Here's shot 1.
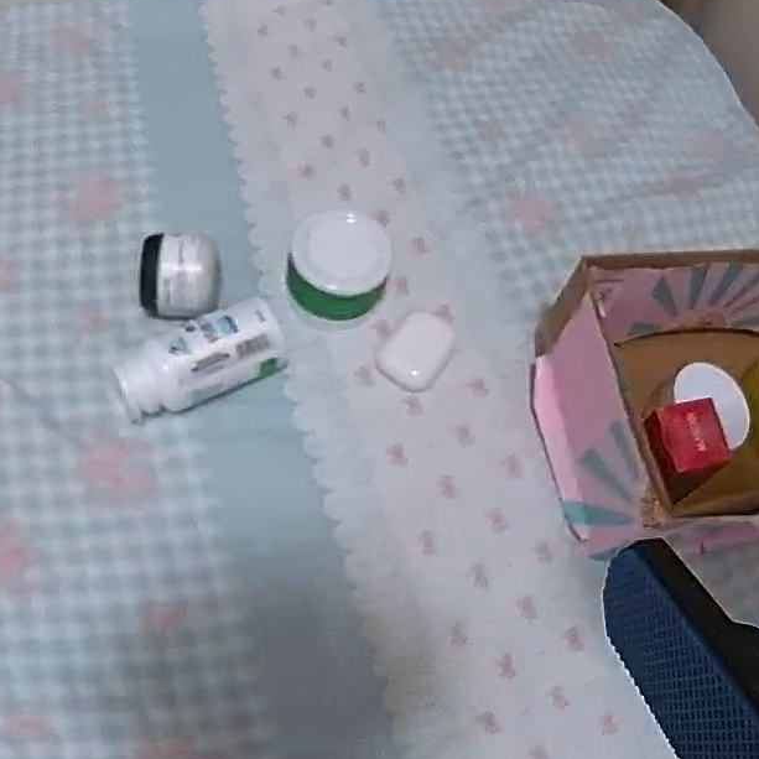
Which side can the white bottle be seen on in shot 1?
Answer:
left
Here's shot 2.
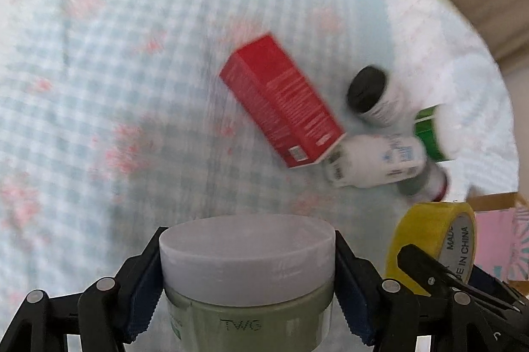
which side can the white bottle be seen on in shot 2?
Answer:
right
